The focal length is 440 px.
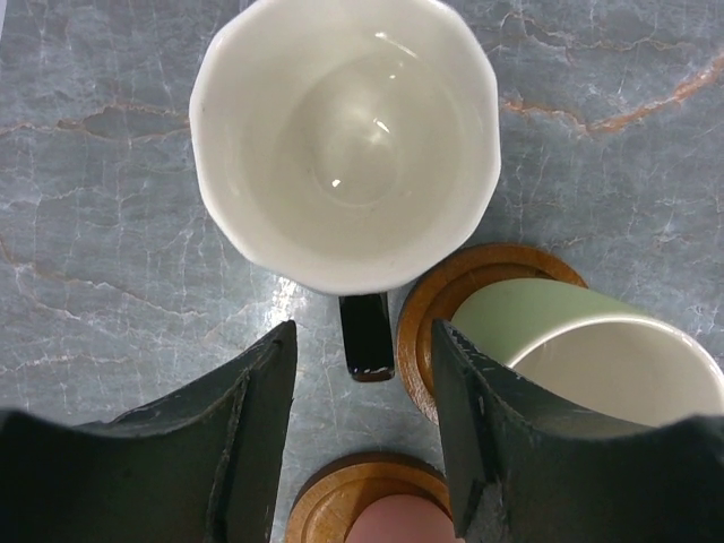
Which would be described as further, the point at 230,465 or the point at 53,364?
the point at 53,364

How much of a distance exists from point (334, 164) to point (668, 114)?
0.175 meters

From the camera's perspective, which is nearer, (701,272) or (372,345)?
(372,345)

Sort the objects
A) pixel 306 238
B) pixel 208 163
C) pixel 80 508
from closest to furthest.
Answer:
pixel 80 508 < pixel 208 163 < pixel 306 238

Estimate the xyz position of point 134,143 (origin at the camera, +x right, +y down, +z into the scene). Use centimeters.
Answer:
(-12.1, -6.7, 22.6)

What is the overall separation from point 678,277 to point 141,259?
29.0 cm

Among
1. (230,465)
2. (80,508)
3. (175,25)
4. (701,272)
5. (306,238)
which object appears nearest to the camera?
(80,508)

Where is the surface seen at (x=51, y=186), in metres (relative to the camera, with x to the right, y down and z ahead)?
(-0.166, -0.045, 0.230)

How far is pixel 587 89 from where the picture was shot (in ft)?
0.739

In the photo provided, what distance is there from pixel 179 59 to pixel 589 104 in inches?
8.24

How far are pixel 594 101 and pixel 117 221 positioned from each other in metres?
0.257

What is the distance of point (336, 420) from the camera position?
25.4 centimetres

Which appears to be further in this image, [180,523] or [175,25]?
[175,25]

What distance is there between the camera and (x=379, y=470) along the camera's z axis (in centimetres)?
24.6

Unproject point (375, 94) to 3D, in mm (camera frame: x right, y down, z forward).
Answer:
(3, -82, 203)

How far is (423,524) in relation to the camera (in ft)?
0.740

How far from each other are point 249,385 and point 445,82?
98 millimetres

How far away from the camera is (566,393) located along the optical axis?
209 mm

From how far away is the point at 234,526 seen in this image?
3.13 inches

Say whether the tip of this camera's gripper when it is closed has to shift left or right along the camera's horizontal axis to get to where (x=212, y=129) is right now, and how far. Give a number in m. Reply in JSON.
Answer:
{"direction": "left", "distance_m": 0.040}

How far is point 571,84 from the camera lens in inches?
8.85

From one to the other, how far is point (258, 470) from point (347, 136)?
0.544 ft

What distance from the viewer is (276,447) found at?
11.3 cm

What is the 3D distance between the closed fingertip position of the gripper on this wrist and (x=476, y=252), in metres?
0.100

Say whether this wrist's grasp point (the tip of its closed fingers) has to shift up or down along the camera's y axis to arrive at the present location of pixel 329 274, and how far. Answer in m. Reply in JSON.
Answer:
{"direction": "up", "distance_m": 0.019}

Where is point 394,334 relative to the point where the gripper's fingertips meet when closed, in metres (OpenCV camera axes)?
(0.016, 0.014, 0.094)

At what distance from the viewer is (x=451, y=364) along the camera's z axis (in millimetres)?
105
